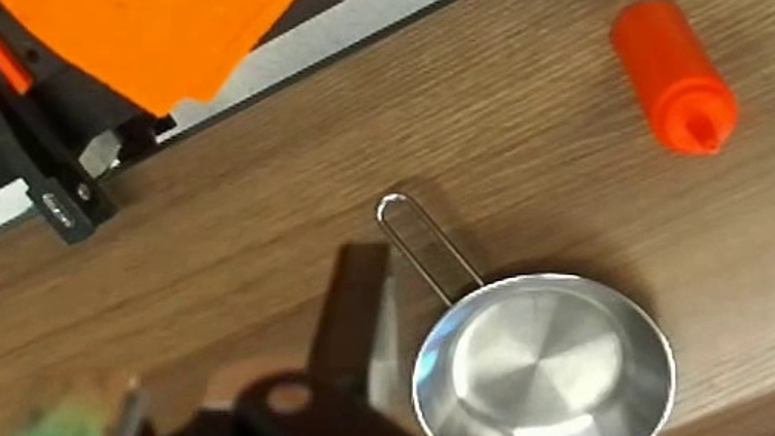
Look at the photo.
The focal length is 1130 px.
Can you estimate how wide the red squeeze bottle actually is? -> 1.3 in
